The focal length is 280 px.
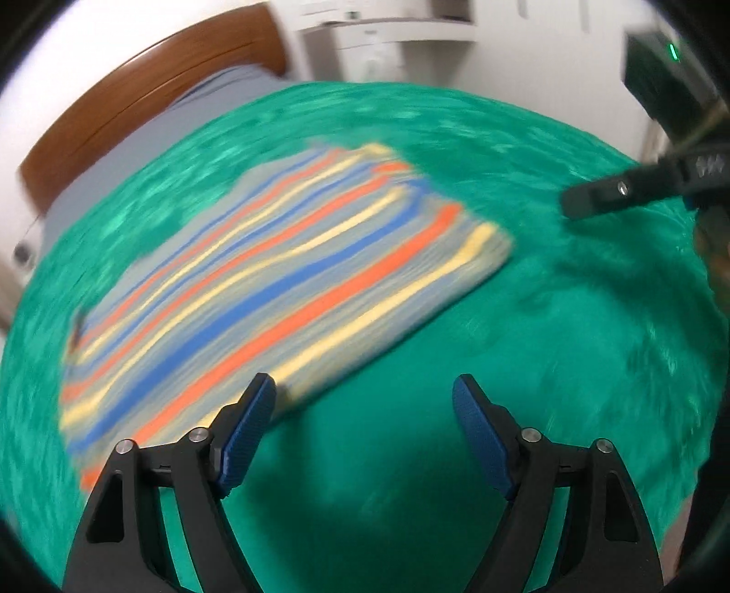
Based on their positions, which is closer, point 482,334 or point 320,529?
point 320,529

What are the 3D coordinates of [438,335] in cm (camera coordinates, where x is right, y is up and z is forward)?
(4.3, -1.9, 15.0)

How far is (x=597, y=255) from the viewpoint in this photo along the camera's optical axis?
0.16m

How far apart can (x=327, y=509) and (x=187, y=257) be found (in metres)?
0.24

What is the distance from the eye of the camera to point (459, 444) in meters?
0.11

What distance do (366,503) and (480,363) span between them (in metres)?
0.09

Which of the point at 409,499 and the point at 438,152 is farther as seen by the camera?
the point at 438,152

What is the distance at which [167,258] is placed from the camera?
24.6cm

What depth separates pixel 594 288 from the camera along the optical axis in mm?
146

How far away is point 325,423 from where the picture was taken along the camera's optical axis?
5.13 inches

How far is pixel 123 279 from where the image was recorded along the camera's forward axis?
24.8 cm

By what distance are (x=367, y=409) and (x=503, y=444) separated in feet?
0.25

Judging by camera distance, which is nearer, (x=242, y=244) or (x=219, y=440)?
(x=219, y=440)

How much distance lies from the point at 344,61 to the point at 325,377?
1.68 m

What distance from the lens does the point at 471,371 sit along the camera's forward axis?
0.438 ft

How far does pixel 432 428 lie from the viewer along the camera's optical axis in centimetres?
11.9

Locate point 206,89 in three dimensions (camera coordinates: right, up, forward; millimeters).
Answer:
(-781, 1076, 960)

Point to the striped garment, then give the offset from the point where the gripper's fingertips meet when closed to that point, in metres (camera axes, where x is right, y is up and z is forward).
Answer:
(273, 283), offset (-0.059, 0.047, 0.055)
